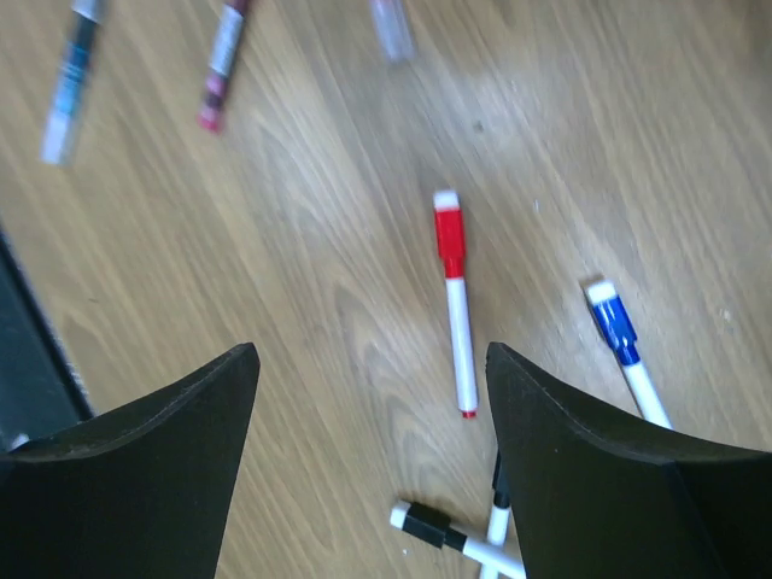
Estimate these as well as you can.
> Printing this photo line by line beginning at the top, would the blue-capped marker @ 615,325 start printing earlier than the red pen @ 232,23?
No.
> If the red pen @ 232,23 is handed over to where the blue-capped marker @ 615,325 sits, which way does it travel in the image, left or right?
Right.
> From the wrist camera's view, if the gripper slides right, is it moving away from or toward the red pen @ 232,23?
Away from.
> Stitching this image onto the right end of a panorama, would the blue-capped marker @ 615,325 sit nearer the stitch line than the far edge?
No.
